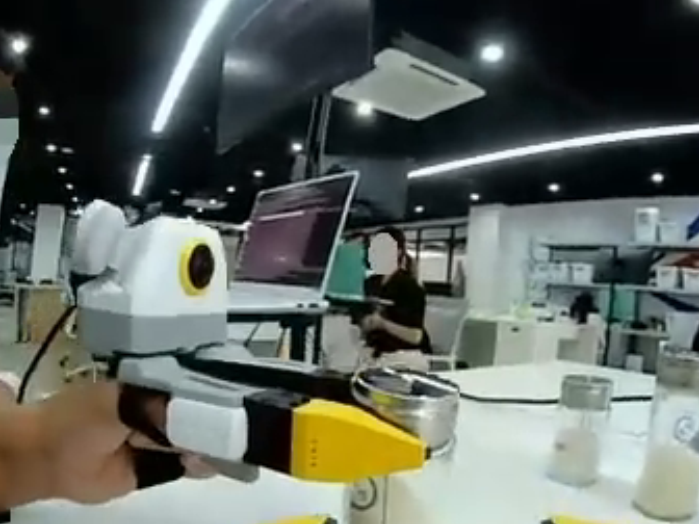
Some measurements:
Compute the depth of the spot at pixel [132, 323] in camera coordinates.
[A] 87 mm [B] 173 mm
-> B
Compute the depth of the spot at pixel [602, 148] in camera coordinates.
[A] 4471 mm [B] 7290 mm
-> A
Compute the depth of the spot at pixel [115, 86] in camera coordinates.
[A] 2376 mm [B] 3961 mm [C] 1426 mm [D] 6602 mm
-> B
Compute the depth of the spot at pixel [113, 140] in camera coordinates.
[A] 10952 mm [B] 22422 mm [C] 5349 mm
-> C
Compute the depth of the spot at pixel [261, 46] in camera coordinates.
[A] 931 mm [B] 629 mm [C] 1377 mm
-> A
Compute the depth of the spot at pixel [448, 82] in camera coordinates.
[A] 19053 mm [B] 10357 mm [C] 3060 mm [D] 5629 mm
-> C
